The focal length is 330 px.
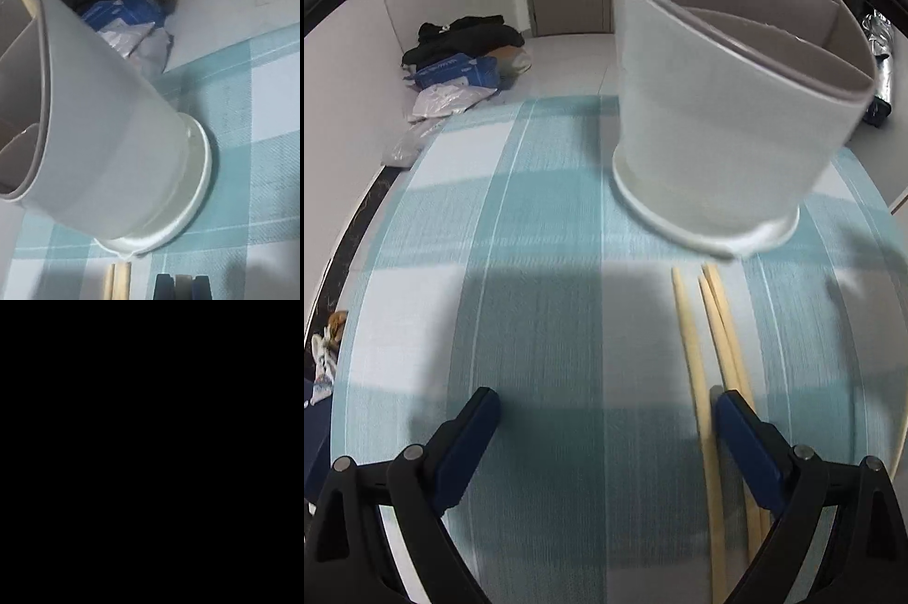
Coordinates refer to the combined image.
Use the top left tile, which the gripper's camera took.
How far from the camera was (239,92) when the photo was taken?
243 millimetres

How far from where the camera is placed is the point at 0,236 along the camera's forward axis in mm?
1030

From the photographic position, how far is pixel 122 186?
175 millimetres

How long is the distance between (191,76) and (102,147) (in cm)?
16.5

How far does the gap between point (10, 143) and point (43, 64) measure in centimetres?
6.2

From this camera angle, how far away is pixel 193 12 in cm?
132.8

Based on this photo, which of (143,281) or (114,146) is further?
(143,281)

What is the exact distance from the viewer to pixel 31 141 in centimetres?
16.3

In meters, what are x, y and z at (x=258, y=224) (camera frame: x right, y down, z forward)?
(0.061, 0.041, 0.173)

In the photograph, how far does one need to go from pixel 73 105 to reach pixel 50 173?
0.111 feet

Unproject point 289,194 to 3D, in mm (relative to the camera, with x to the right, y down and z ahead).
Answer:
(77, 23, 170)

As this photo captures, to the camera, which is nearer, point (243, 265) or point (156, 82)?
point (243, 265)

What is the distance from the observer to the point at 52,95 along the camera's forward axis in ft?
0.460

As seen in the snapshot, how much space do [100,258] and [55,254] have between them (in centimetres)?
7.1

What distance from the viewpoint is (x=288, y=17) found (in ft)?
3.004

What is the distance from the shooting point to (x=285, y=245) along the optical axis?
0.507 ft

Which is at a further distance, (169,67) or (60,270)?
(169,67)

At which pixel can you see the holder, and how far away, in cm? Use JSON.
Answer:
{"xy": [111, 130], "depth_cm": 16.3}
